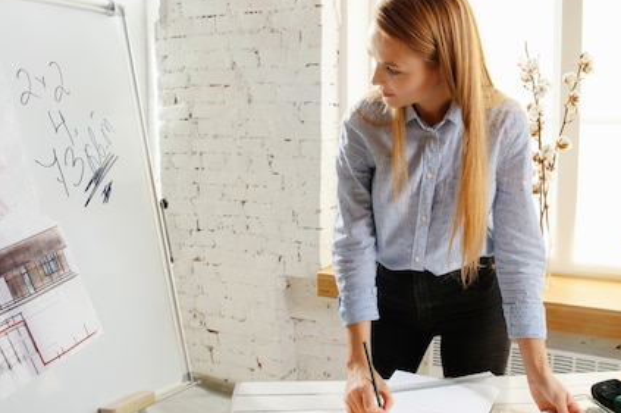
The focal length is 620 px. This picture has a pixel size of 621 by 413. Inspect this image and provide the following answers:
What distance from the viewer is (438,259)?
1.35 meters

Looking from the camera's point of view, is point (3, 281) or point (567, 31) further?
point (567, 31)

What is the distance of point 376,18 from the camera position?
1.20m

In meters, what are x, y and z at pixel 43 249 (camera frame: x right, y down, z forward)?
(-0.55, 0.09, 1.32)

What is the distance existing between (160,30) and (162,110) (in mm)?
345

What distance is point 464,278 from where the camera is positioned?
1.37 metres

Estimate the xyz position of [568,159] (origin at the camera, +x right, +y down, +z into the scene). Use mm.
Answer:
(953, -173, 2234)

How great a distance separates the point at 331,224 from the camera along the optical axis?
2.51 meters

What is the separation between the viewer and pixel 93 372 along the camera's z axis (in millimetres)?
1399

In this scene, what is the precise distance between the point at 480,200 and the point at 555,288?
108 cm

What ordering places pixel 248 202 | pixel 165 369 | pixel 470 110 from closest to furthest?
pixel 470 110 < pixel 165 369 < pixel 248 202

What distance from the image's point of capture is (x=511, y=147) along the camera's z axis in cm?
125

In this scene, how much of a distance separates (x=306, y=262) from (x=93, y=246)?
1.15 metres

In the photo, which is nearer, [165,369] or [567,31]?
[165,369]

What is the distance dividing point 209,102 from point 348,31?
0.65 meters

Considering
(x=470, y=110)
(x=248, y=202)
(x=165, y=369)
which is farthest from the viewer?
(x=248, y=202)

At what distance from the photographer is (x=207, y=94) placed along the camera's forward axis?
2.57 metres

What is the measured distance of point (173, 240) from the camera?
9.10 feet

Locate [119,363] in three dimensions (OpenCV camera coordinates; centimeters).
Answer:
(-44, 36, 147)

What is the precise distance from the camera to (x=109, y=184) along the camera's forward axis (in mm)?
1499

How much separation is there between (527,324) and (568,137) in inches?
50.0

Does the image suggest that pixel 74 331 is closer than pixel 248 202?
Yes

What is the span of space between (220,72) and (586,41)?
141 centimetres
